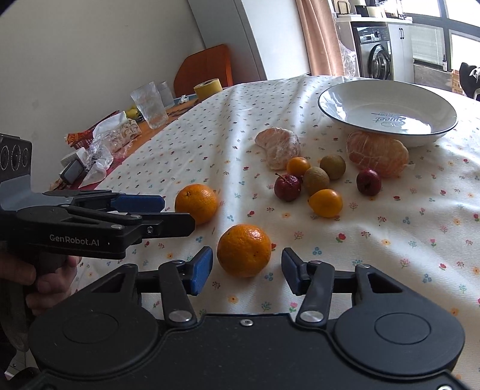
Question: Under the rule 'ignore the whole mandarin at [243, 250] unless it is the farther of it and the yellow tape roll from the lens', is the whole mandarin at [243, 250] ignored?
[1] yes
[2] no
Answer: [1] yes

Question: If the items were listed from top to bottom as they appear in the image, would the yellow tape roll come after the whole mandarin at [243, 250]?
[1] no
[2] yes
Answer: [1] no

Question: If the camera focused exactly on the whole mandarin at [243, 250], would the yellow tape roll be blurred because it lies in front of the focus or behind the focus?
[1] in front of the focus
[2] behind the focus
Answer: [2] behind the focus

